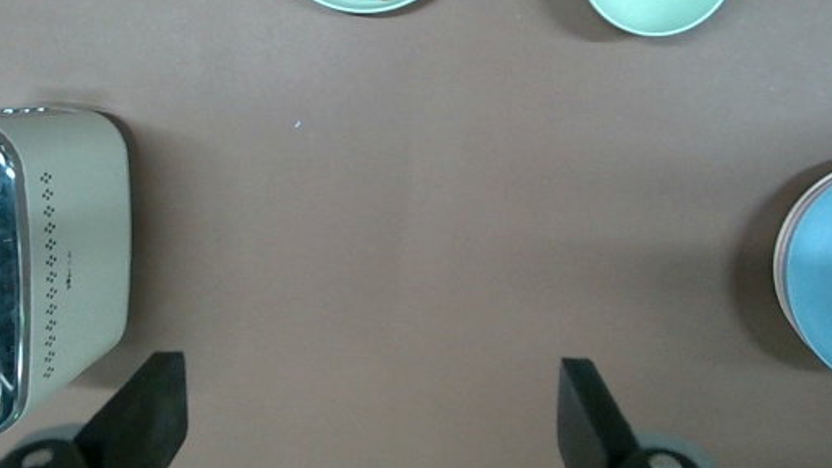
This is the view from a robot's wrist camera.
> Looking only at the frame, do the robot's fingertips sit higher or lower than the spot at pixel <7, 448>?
The robot's fingertips are higher in the frame.
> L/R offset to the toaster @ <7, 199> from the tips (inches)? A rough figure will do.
For the toaster @ <7, 199>: 11 in left.
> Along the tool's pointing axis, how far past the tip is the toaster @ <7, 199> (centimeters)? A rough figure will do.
Around 29 cm forward.
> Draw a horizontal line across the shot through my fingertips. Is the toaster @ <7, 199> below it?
No.
